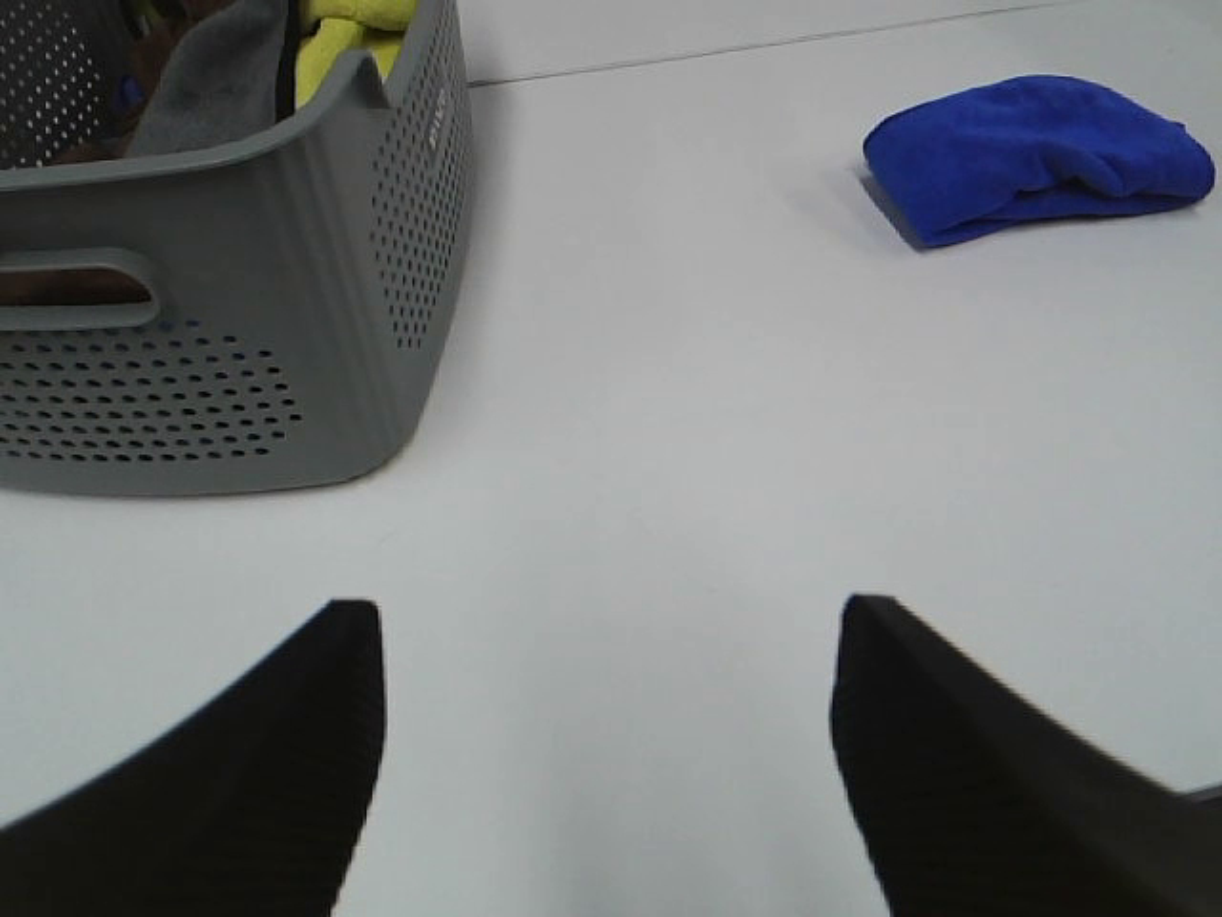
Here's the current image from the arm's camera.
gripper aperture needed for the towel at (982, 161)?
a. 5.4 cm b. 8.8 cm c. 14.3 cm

b

